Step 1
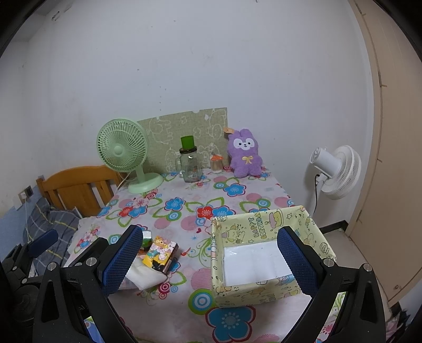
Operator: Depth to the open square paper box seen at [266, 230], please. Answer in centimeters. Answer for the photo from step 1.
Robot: It's roughly 31.7 cm from the lens.
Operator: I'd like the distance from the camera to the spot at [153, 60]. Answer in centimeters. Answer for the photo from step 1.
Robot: Around 56.2 cm.
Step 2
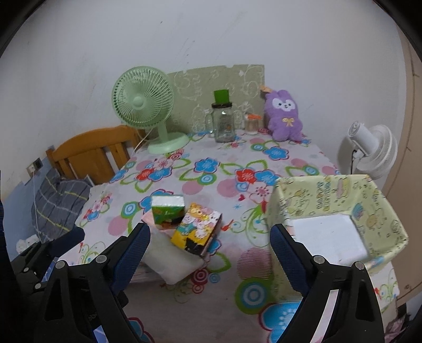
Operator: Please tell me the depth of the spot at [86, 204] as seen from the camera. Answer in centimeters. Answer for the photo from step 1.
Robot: Roughly 85.1 cm.
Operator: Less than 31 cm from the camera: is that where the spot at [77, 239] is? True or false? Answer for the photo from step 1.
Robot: false
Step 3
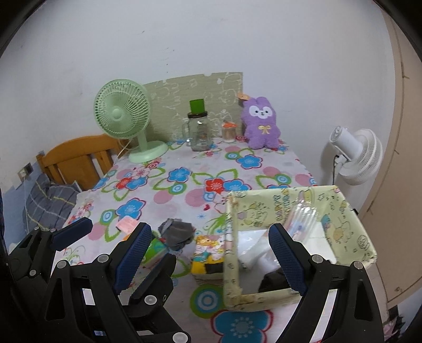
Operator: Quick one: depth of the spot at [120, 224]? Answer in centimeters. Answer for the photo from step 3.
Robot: I'd say 31.9 cm.
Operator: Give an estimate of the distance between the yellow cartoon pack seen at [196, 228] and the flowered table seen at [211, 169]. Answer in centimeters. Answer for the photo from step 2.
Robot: Best guess: 23.7 cm.
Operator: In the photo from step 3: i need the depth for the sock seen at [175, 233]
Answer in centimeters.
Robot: Approximately 26.5 cm.
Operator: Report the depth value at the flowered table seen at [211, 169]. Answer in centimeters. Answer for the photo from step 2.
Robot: Maybe 44.0 cm.
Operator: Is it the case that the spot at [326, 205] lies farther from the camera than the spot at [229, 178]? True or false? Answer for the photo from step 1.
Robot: true
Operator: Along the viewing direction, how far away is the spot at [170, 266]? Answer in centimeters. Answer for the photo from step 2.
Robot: Roughly 18.2 cm from the viewpoint.
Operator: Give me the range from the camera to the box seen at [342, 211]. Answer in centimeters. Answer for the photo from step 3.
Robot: Estimated at 18.6 cm.
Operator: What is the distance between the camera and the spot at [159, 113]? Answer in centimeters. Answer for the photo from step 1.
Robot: Somewhere near 68.1 cm.
